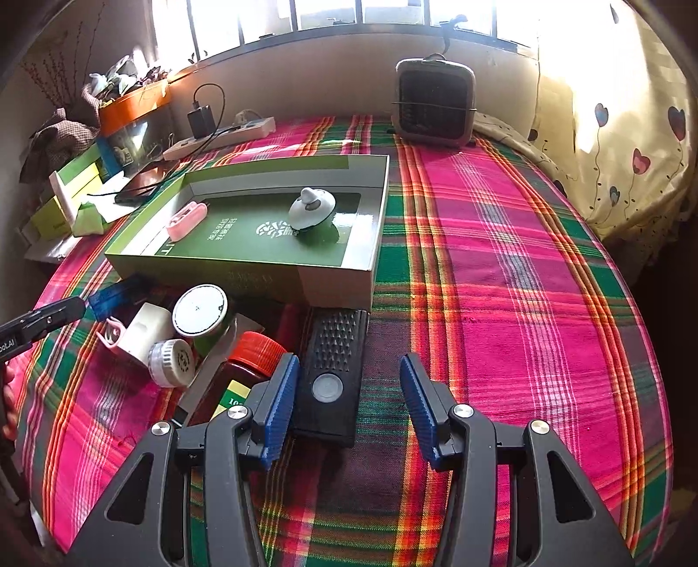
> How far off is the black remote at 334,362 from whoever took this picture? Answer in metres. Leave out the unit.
0.116
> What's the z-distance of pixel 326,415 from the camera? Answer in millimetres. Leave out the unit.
100
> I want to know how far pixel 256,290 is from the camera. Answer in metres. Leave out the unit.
0.158
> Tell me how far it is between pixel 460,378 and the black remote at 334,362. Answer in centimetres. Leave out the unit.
6.6
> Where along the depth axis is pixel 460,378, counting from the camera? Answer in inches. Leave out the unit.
4.9
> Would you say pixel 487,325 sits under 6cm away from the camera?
Nope
